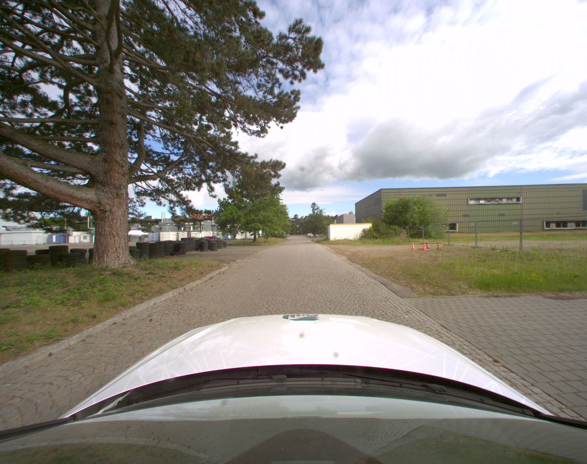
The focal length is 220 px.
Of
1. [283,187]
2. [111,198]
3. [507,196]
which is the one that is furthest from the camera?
[507,196]

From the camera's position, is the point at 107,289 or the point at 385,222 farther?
the point at 385,222

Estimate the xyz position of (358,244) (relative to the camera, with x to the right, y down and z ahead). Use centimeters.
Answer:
(680, 148, 2440)

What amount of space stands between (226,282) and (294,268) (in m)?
3.27

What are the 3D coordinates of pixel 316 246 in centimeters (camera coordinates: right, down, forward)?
(214, 174, 2445)

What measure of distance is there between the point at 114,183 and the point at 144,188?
25.9 ft

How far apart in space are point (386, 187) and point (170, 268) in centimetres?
4574

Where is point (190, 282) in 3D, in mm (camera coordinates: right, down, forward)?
(-3384, 1622, 6960)

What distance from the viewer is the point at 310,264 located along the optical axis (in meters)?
10.6

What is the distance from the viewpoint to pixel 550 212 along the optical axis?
45.5 m

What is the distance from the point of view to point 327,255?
48.1 ft

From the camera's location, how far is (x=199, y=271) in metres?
8.37

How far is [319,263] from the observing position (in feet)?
35.9

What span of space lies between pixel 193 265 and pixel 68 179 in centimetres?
1018

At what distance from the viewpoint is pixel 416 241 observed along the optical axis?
25.5m

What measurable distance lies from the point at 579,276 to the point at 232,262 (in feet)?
40.3

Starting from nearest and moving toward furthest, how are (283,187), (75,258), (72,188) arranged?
(72,188), (75,258), (283,187)

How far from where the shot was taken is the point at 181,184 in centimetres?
1366

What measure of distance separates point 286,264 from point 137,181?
26.6ft

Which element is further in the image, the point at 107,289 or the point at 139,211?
the point at 139,211

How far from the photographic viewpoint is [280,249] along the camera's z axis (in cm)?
2246

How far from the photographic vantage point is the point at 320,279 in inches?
285
